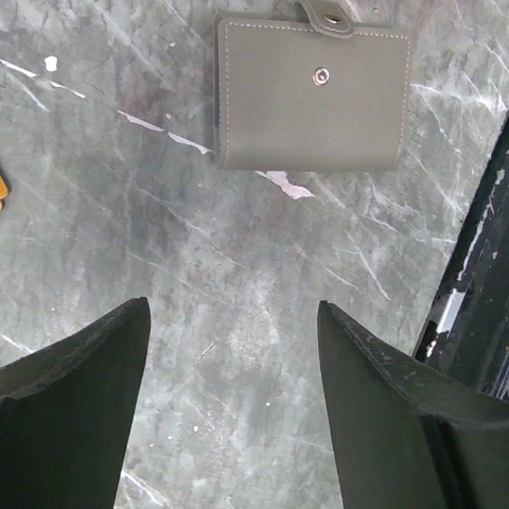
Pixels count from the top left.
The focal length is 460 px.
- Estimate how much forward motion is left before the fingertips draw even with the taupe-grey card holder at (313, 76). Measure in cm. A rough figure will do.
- about 14 cm
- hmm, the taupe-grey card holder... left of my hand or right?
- right
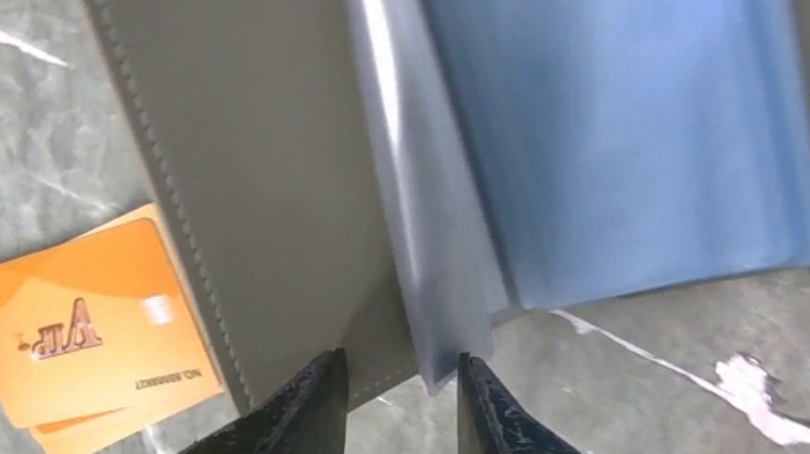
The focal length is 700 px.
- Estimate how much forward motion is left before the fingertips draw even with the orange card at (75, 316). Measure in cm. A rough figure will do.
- about 5 cm
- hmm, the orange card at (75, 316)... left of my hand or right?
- left
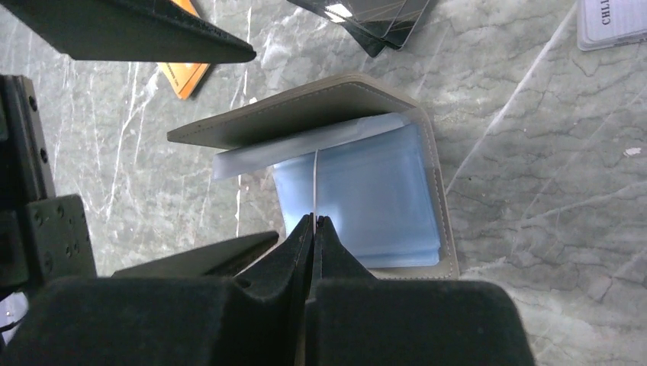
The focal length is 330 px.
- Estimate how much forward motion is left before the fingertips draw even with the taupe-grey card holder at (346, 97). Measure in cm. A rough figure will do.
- about 3 cm
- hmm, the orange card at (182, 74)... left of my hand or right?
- left
